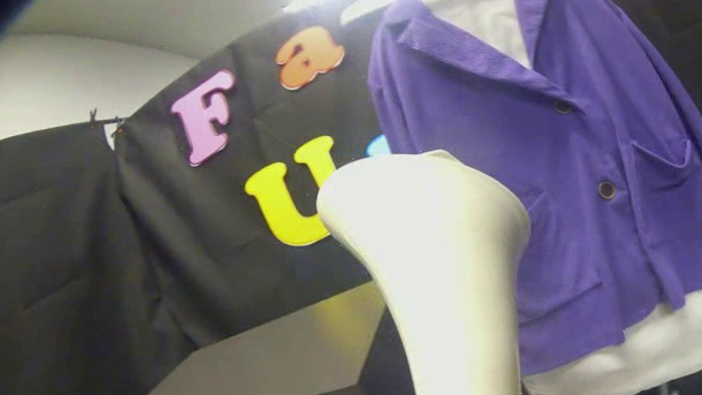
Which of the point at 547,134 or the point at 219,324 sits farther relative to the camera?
the point at 219,324

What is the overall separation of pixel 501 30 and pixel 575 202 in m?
0.271

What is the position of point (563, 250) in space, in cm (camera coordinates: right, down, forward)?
(24.6, 6.6, 38.6)

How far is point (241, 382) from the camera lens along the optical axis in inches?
16.30

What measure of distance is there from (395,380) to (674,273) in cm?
35.3

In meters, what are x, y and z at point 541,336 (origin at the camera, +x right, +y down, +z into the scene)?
(0.230, 0.196, 0.391)

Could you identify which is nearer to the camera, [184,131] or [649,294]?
[649,294]

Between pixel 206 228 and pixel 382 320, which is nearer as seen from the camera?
pixel 382 320

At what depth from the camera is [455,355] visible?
0.325 ft

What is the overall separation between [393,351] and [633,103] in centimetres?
43.4

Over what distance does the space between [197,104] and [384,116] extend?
95.7 centimetres

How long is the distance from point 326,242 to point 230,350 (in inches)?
21.29

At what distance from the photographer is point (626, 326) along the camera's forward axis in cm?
33.8

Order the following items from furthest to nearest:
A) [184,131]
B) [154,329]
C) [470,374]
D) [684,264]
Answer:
[184,131]
[154,329]
[684,264]
[470,374]

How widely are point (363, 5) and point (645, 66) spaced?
0.410 meters

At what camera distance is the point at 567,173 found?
0.381 meters

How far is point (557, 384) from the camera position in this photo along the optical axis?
0.382 metres

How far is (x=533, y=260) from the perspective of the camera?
1.336 ft

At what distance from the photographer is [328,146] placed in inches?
43.77

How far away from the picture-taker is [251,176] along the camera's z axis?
3.790 feet

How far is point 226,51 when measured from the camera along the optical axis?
47.22 inches

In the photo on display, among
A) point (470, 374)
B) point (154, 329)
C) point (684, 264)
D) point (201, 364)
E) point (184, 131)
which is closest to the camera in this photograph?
point (470, 374)

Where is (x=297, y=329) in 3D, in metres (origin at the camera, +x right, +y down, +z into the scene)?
(-0.090, 0.220, 0.537)
